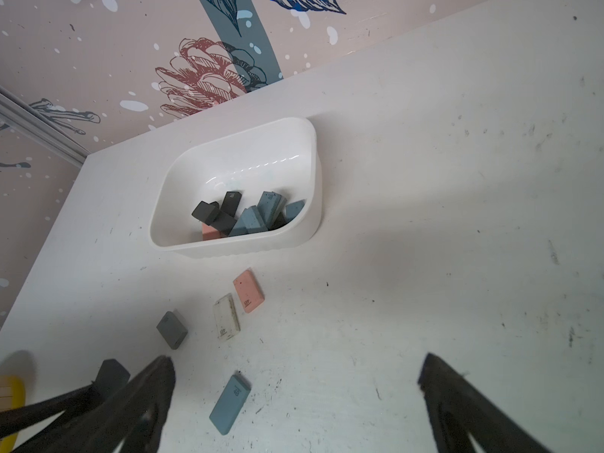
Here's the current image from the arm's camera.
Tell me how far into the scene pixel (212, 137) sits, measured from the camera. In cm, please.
About 49.6 cm
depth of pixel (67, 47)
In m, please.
About 0.492 m
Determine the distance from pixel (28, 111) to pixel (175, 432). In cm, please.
About 78.3 cm
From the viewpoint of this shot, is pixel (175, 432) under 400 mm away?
Yes
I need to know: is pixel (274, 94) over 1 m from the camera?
No
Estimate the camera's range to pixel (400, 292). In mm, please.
About 260 mm
